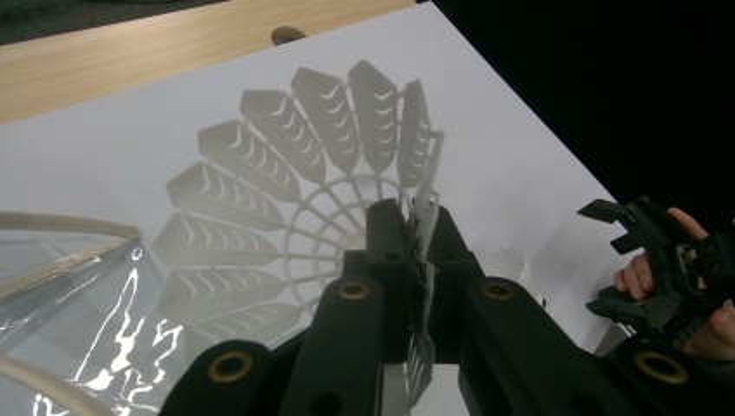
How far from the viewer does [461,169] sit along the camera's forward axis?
18.09 inches

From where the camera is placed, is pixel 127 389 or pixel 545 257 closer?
pixel 127 389

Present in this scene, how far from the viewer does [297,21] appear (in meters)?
0.497

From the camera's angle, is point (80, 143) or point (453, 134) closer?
point (80, 143)

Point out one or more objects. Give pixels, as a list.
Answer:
- shuttlecock [304, 189]

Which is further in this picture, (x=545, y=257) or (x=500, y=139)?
(x=500, y=139)

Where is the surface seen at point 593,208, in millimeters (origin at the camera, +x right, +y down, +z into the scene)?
(217, 1, 360)

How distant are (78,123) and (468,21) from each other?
692 mm

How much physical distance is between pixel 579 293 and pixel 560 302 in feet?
0.110

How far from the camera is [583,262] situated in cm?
46.1

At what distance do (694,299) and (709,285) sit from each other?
17 mm

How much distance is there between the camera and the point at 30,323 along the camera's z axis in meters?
0.261

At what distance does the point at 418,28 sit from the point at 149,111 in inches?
14.99

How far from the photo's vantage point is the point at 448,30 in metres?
0.569

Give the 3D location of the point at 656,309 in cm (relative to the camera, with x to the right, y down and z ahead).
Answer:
(24.8, 8.7, 32.0)

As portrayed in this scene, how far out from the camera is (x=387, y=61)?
49.7cm

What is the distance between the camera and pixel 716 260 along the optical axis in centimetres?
31.7

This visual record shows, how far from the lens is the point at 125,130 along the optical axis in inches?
13.44
